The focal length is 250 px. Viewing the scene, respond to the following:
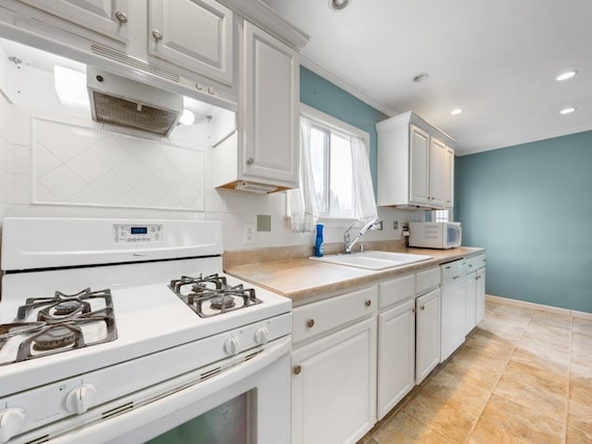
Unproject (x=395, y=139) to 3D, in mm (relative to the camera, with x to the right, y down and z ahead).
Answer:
(943, -783, 2467)

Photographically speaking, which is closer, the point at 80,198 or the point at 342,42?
the point at 80,198

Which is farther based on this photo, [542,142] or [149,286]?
[542,142]

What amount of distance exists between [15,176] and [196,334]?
95 cm

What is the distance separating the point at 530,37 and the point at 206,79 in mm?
2088

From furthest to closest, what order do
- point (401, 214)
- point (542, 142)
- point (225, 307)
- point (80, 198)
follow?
point (542, 142), point (401, 214), point (80, 198), point (225, 307)

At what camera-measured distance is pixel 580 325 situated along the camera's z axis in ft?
10.0

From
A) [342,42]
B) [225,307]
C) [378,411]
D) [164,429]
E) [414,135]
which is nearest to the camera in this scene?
[164,429]

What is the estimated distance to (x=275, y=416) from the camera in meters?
0.84

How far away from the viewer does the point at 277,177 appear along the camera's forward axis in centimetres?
133

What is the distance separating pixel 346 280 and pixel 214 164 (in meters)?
0.91

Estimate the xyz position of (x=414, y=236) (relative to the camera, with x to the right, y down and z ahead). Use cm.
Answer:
(129, 16, 286)

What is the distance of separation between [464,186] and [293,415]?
179 inches

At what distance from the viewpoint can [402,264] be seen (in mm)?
1584

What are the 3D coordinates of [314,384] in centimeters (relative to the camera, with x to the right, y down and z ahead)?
(7, 66, 104)

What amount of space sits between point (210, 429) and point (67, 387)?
411 millimetres

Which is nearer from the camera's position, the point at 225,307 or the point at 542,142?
the point at 225,307

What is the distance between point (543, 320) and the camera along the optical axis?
127 inches

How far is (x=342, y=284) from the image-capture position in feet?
3.70

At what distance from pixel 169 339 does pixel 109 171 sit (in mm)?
864

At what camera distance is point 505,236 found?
3.90m

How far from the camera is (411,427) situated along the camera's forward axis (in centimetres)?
148

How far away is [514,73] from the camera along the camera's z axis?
6.90ft
